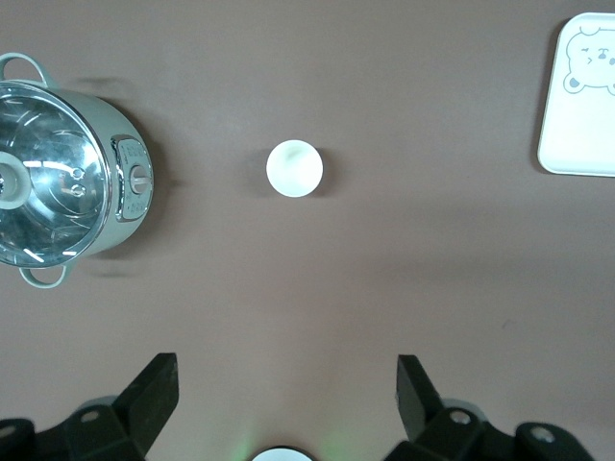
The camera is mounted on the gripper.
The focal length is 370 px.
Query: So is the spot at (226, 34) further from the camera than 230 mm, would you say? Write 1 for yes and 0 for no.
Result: 1
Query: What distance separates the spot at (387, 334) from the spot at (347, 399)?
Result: About 144 mm.
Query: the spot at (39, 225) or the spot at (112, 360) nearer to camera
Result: The spot at (39, 225).
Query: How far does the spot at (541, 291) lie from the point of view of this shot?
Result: About 608 mm.
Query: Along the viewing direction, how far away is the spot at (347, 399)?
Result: About 668 mm.
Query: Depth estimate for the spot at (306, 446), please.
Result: About 693 mm.
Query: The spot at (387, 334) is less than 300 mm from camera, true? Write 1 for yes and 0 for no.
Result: 0
